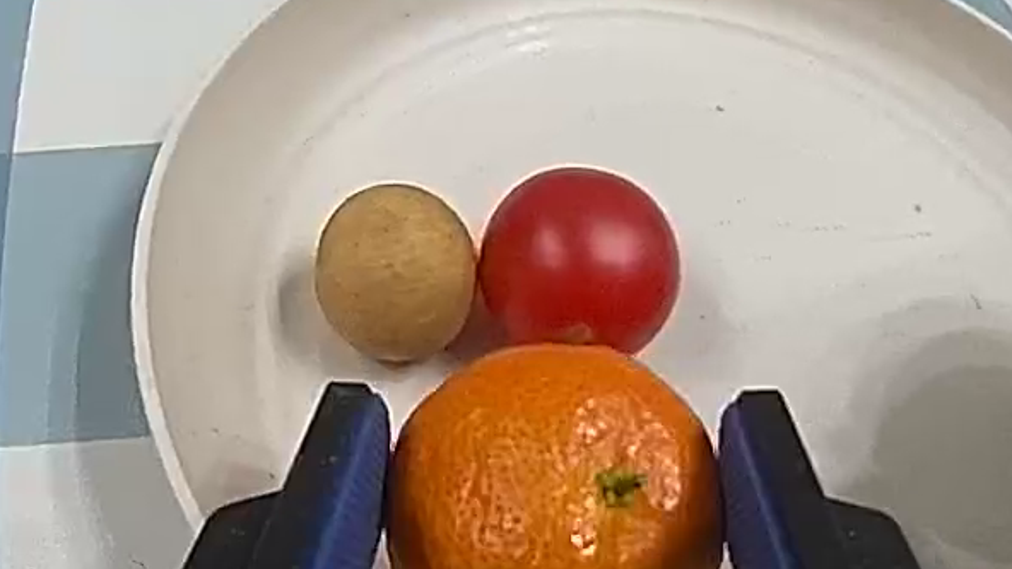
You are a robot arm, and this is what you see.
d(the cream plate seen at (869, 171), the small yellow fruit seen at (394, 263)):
5.4 inches
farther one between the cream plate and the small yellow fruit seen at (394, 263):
The cream plate
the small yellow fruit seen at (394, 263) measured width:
1.2 inches
